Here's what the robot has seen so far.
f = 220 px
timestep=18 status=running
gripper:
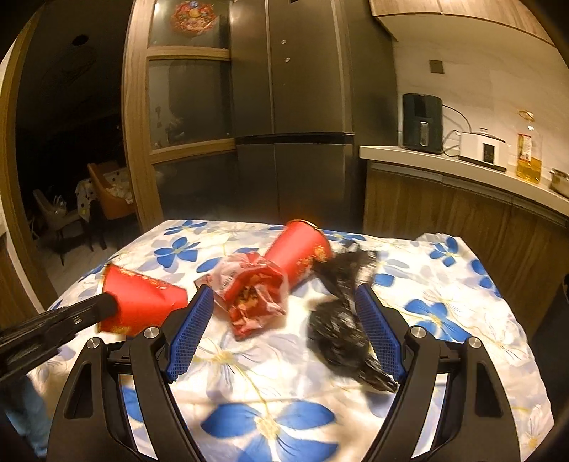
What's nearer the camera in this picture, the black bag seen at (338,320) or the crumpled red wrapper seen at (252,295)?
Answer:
black bag
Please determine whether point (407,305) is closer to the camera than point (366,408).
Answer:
no
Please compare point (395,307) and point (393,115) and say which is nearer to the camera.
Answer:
point (395,307)
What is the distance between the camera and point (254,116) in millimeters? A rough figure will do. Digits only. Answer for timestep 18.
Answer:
964
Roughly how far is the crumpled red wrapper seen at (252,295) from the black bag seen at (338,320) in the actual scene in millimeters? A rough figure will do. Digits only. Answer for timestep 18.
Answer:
86
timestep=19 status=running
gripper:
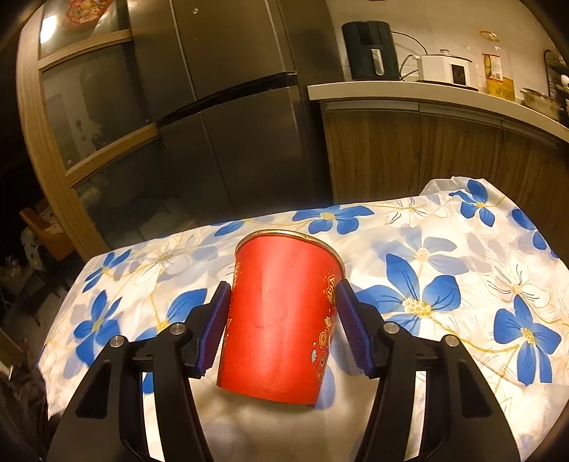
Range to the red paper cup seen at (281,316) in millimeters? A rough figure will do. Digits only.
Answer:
91
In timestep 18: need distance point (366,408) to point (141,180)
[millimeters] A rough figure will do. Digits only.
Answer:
1147
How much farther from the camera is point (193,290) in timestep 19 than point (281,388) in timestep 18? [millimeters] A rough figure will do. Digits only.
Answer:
43
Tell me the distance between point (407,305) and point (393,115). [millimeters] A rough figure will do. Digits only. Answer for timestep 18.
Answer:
1140
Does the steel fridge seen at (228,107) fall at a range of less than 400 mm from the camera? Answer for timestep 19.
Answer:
no
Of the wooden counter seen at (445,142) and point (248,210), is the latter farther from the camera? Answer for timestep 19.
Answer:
yes
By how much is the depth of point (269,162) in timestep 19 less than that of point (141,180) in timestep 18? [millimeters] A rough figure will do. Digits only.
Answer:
215
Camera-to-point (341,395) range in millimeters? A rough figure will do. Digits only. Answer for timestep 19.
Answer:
98
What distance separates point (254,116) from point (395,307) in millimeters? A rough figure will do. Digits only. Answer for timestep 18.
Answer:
1023
